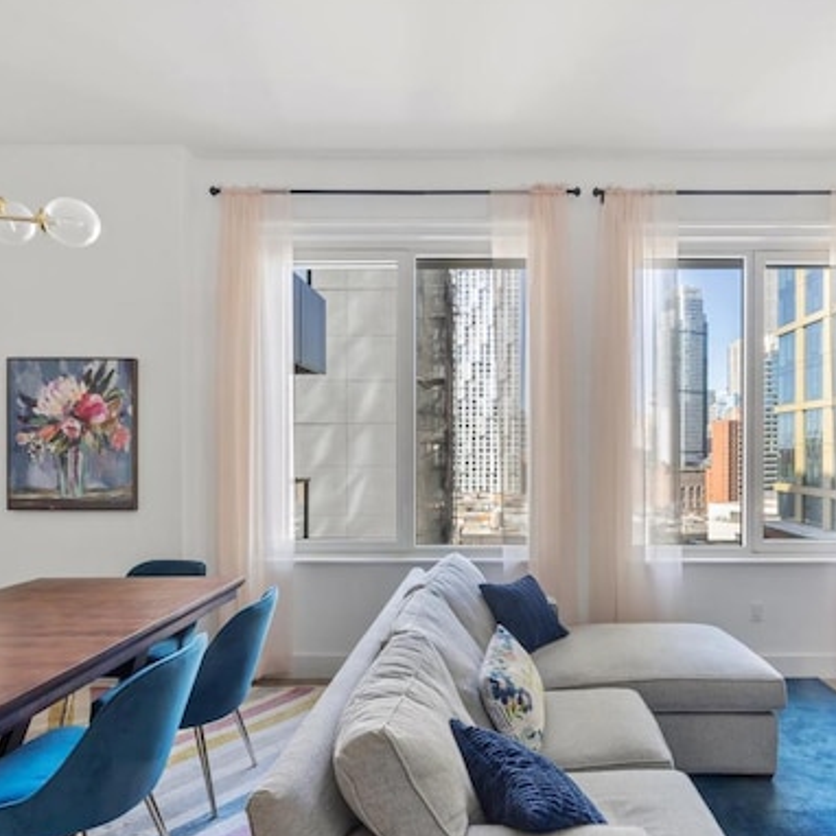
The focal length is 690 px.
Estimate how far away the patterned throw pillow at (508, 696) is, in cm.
205.3
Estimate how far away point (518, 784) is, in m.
1.44
